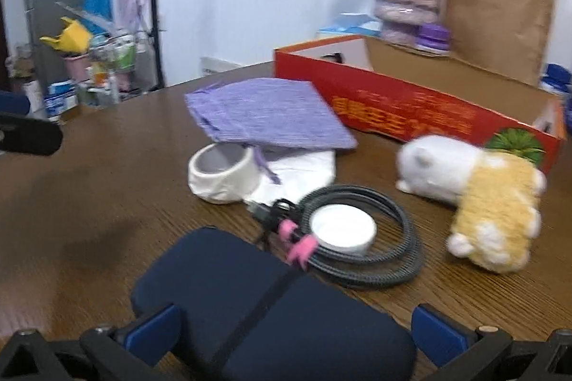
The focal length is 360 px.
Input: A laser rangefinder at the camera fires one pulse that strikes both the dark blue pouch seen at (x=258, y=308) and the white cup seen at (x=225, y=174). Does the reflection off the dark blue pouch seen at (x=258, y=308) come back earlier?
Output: yes
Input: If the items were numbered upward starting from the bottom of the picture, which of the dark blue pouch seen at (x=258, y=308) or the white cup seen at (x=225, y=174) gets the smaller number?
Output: the dark blue pouch
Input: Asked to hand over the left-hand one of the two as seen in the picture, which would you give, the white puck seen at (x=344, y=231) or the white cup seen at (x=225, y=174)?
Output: the white cup
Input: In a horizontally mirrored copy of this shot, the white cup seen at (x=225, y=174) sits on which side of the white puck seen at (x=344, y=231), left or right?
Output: right
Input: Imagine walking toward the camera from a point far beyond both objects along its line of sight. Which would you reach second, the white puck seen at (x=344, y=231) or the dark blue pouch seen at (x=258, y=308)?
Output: the dark blue pouch
